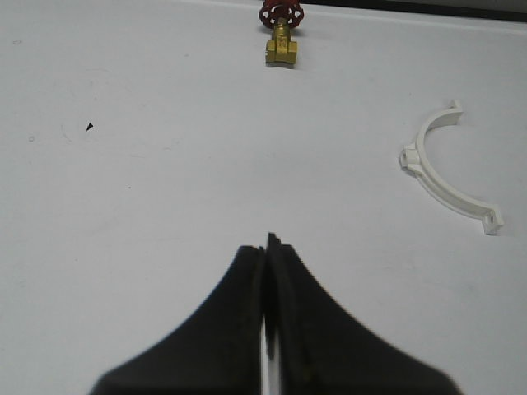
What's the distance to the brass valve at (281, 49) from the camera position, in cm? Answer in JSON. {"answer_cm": 44.9}
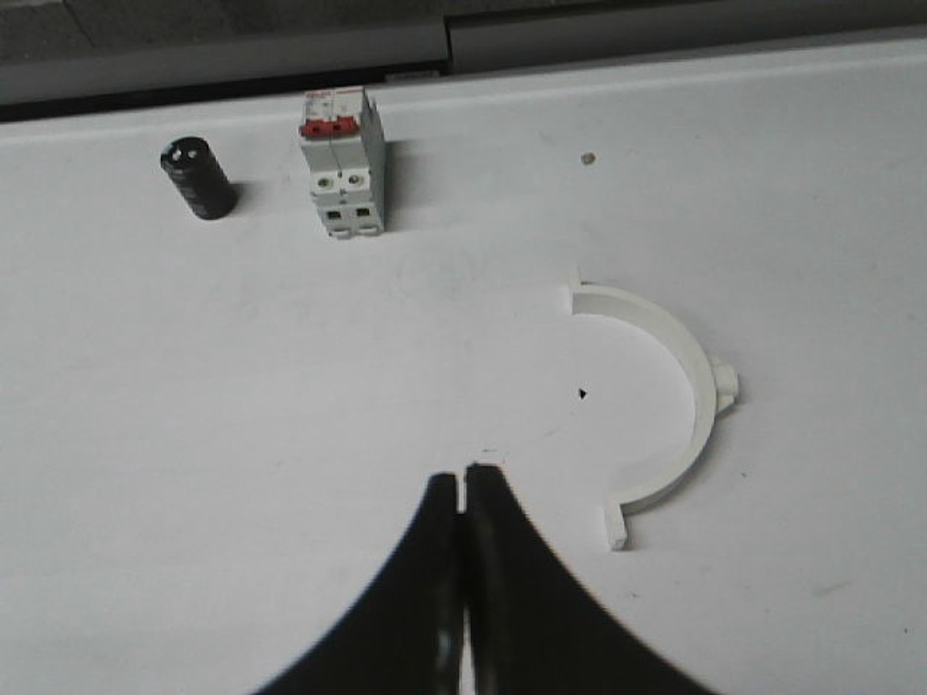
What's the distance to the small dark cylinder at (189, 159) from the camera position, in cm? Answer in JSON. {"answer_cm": 42.4}
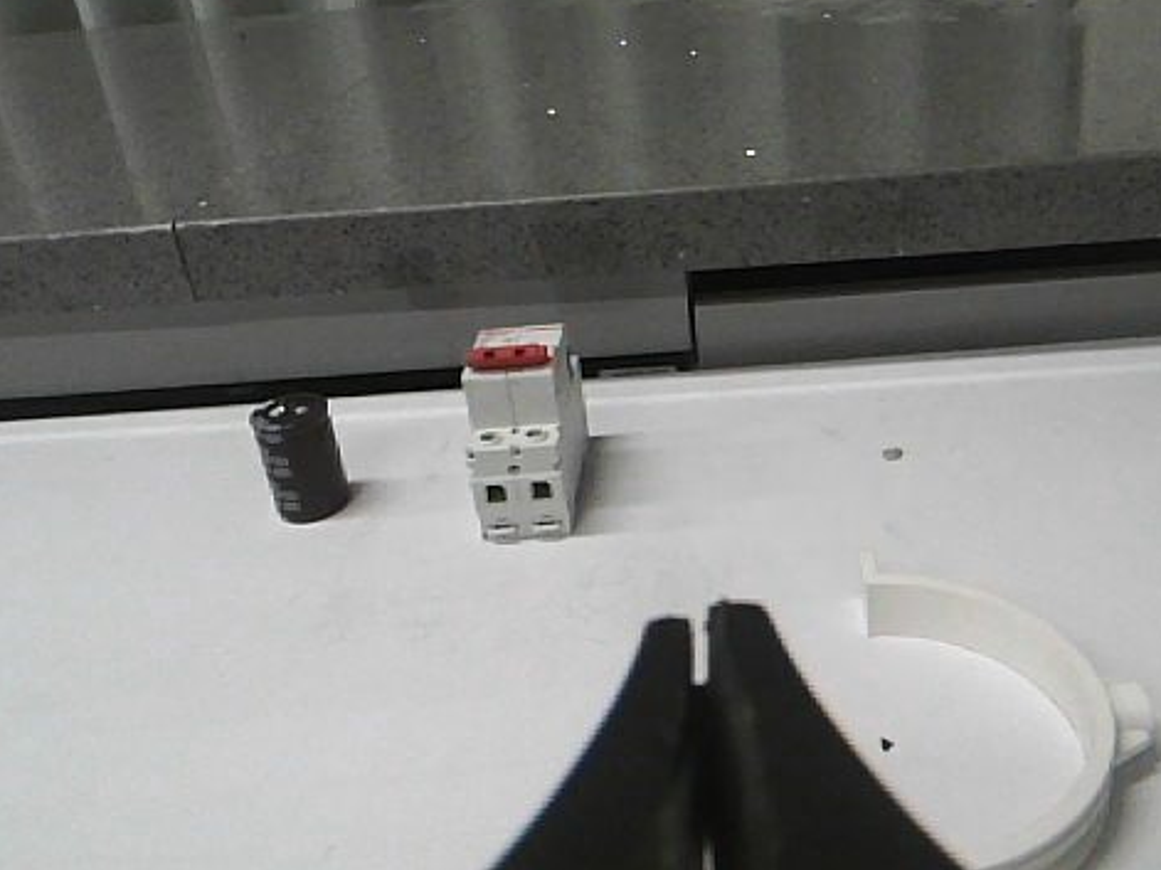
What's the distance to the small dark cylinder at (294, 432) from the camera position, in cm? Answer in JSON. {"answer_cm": 48.1}
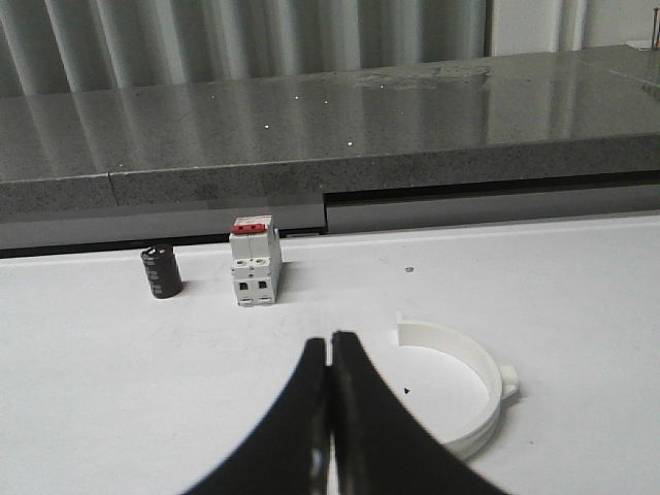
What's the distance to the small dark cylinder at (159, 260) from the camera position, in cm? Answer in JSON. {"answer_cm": 48.1}
